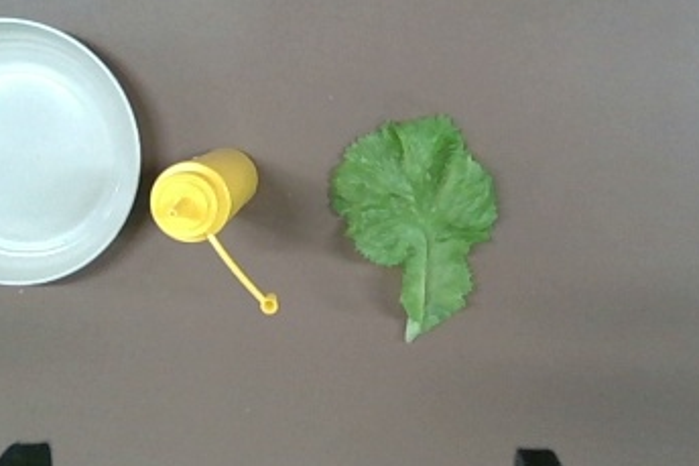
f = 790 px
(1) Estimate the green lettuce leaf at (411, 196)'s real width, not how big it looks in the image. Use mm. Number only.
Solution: 110
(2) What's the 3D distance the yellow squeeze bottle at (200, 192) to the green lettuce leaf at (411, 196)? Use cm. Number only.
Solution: 19
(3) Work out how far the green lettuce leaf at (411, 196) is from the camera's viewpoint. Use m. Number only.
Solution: 0.59
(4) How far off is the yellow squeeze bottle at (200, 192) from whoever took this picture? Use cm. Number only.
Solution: 45
